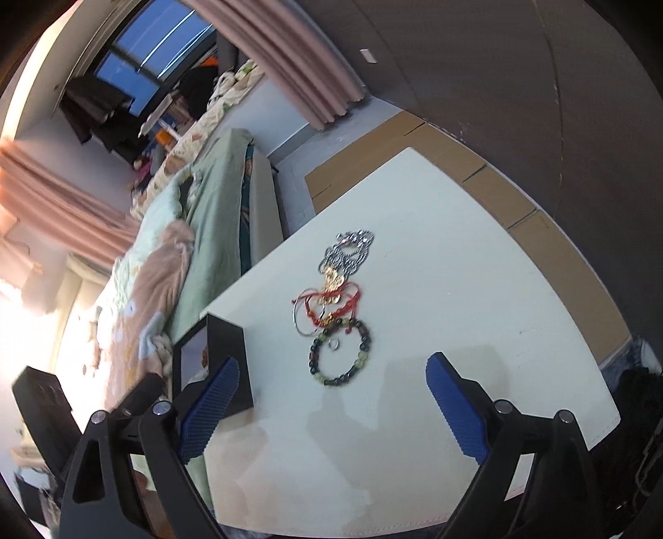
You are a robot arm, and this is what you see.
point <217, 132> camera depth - 1.37 meters
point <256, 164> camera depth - 1.26 meters
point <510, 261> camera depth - 0.17 meters
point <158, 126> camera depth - 1.28 meters
